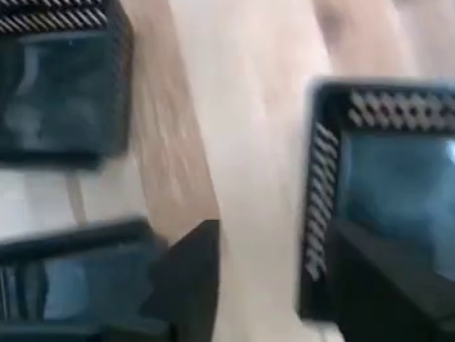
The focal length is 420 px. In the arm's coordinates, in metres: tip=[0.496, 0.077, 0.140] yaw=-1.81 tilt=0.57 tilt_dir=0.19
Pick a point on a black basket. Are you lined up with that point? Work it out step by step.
Black basket: pixel (8, 90)
Going straight down, the gripper lands at: (313, 232)
Gap right in the picture ≈ -0.215 m
Gap up in the picture ≈ 0.102 m
Picture right, in the arm's axes = (cos(yaw), sin(yaw)) = (cos(-1.81), sin(-1.81)) = (-0.237, -0.972)
Picture up, in the arm's axes = (-sin(yaw), cos(yaw)) = (0.972, -0.237)
Move = gap right × picture right + gap up × picture up = -0.215 × (-0.237, -0.972) + 0.102 × (0.972, -0.237) = (0.150, 0.185) m
New position = tip + move = (0.496, 0.077) + (0.150, 0.185) = (0.646, 0.262) m
Length of the move = √(0.150² + 0.185²) = 0.238 m
Lined up (within 0.02 m)? 0.238 ≥ 0.02, so no
